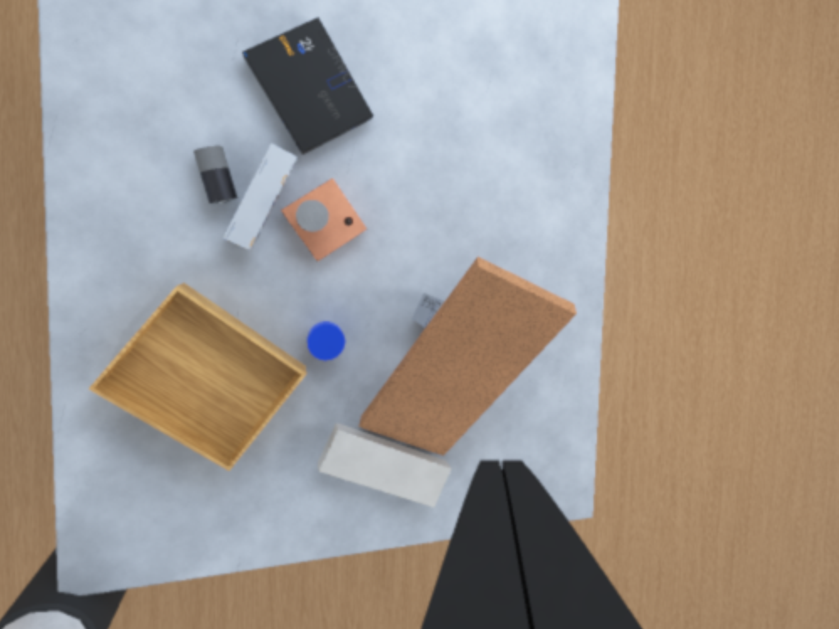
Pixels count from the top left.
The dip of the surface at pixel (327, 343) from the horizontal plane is 0°.
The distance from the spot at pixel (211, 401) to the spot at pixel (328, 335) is 13.1 centimetres.
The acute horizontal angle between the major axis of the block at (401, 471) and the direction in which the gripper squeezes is 25°.
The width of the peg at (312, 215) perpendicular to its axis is 3.0 centimetres.
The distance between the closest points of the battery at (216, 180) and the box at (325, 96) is 6.1 centimetres.
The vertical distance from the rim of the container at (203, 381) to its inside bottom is 3.3 centimetres.
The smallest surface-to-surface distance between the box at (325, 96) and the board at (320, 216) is 3.4 centimetres.
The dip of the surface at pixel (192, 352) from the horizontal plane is 0°.
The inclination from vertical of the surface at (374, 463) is 90°.
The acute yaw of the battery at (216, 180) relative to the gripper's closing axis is 76°.
